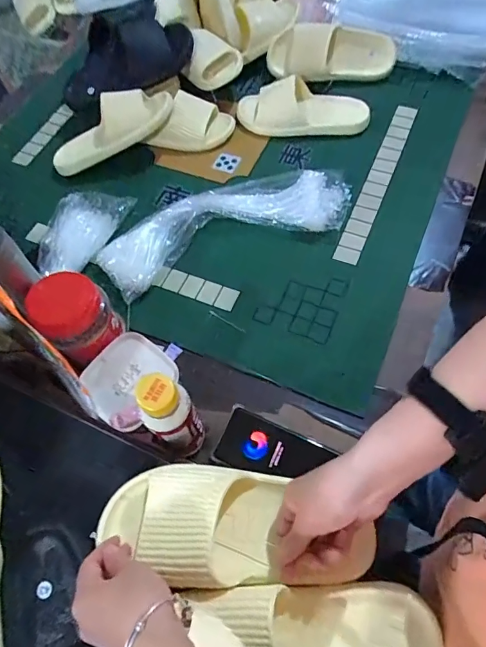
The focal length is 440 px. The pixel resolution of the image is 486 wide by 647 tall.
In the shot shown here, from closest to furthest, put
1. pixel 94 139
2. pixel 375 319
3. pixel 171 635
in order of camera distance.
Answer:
pixel 171 635
pixel 375 319
pixel 94 139

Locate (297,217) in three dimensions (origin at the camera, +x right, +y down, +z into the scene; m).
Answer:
(0.090, -0.175, 0.720)

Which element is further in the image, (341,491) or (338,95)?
(338,95)

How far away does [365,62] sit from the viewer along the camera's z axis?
0.868m

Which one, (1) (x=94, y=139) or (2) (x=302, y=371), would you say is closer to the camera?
(2) (x=302, y=371)

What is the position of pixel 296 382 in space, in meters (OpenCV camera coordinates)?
(0.075, 0.083, 0.610)

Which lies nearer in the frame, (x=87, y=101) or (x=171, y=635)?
(x=171, y=635)

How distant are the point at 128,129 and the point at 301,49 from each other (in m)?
0.386

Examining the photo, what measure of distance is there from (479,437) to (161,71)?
0.892 meters

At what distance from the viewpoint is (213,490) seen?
0.399m

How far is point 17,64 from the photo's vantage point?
3.739ft

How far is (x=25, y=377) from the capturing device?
531 millimetres

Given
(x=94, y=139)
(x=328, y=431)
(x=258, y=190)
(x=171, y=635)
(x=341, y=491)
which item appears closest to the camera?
(x=171, y=635)

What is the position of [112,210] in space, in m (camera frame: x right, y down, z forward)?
(-0.230, -0.199, 0.765)

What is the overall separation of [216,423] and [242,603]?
0.251 meters

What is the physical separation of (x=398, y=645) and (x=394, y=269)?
20.12 inches

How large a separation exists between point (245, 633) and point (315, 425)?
277 mm

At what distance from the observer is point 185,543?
0.372m

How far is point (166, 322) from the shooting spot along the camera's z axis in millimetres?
665

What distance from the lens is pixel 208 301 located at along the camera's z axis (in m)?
0.683

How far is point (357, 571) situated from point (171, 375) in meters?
0.301

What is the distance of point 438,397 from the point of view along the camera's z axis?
32.9 centimetres

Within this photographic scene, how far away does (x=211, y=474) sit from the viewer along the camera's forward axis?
41.9cm
